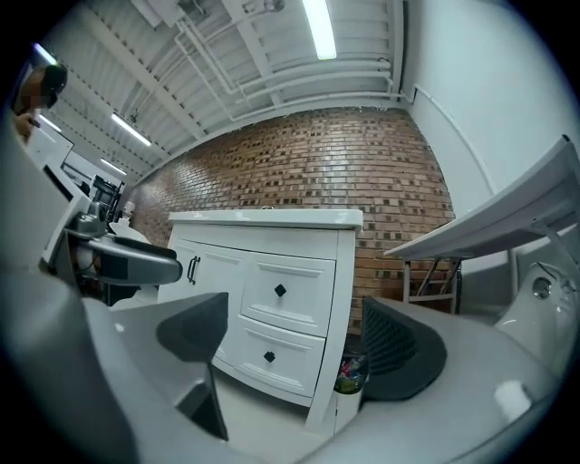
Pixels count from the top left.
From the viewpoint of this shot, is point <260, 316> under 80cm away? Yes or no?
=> Yes.
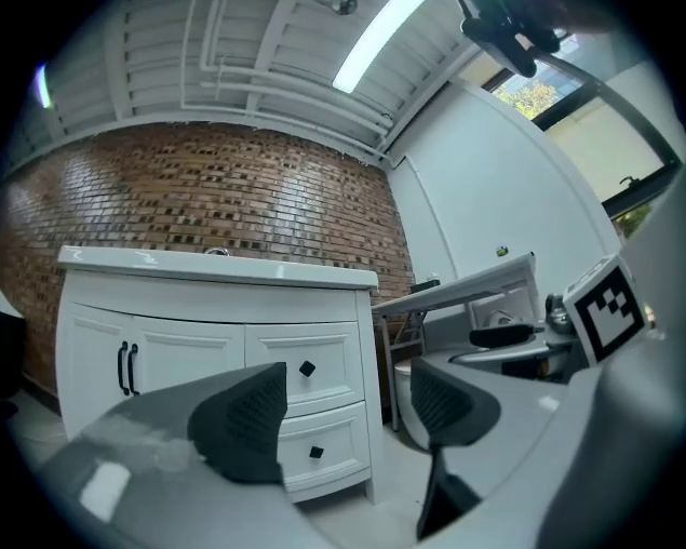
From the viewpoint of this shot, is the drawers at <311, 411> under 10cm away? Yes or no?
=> No.
